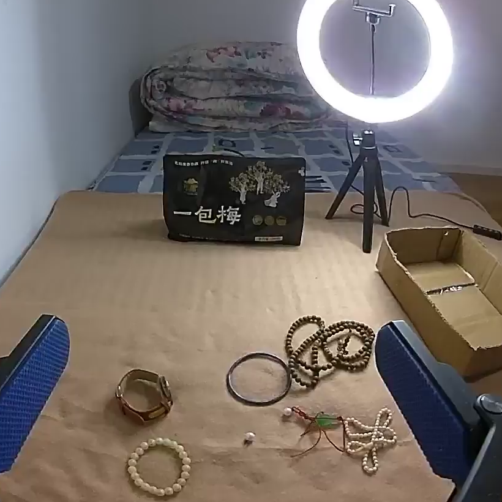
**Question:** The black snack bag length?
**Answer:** Roughly 23.1 centimeters at its longest.

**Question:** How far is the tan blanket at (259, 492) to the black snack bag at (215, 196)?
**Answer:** Straight line: 44.9 centimeters.

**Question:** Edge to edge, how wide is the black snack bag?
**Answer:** I'd say 14.1 centimeters.

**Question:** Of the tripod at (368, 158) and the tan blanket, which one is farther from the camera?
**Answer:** The tripod is farther.

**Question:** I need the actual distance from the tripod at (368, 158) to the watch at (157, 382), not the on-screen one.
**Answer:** I'd say 48.3 centimeters.

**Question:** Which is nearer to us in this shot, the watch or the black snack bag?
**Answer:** Should be the watch.

